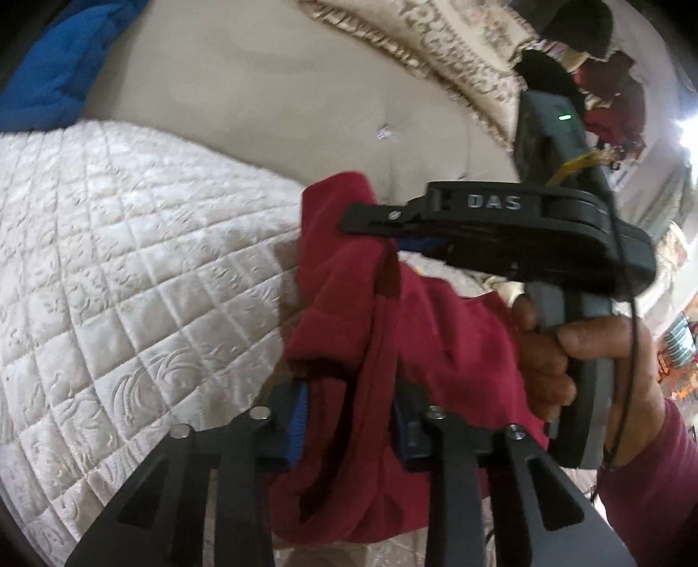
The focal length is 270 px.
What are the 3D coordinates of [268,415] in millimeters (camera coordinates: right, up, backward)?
(-25, -38, -74)

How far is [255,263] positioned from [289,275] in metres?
0.030

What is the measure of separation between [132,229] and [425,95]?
0.396 meters

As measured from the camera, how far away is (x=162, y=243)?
154 mm

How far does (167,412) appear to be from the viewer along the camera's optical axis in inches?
3.81

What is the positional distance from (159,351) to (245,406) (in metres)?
0.055

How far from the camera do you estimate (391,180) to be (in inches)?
14.57

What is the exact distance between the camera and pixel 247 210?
0.234 metres

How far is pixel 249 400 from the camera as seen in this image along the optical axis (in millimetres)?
128

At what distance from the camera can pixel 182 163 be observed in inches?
8.88

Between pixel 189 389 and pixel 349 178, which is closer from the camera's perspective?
pixel 189 389

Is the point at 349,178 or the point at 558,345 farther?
the point at 349,178

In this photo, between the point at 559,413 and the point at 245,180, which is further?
the point at 245,180

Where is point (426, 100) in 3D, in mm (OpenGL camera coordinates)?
(114, 282, -308)

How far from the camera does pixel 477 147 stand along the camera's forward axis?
1.182 feet

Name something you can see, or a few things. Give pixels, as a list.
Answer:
- red garment (436, 340)
- ornate fringed cushion (458, 48)

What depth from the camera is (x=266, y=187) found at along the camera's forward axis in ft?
0.944

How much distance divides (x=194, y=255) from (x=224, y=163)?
18.0 cm
